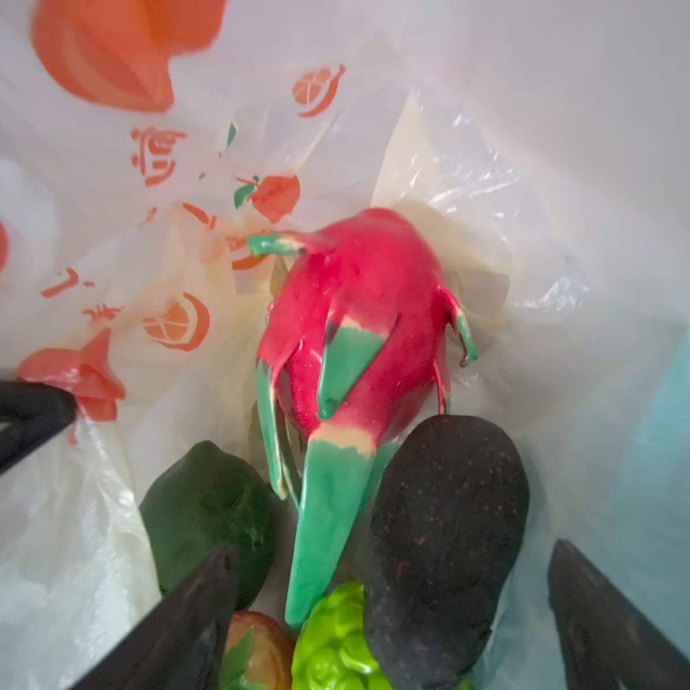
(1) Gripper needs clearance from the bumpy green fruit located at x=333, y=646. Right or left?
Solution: Right.
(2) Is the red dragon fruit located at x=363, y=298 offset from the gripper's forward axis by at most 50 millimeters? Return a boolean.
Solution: True
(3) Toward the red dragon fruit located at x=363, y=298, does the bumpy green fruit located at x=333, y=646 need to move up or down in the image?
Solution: Up.
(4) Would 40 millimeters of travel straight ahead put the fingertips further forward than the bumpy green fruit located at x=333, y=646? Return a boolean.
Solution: True
